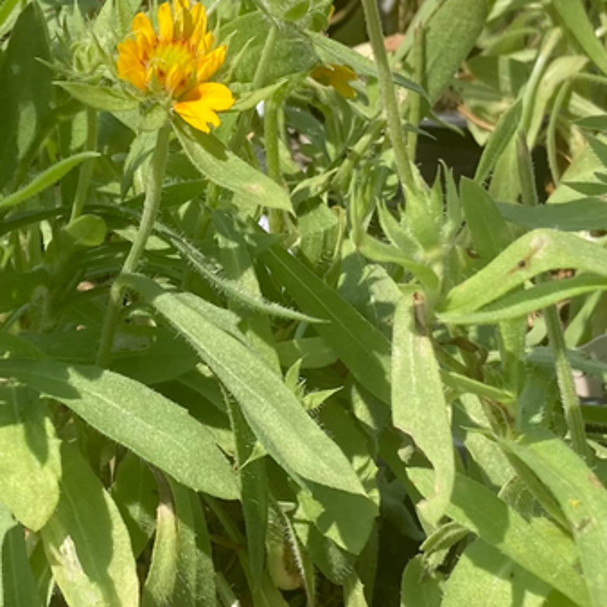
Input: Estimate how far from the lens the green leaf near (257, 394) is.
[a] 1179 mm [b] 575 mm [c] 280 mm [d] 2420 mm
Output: [c]
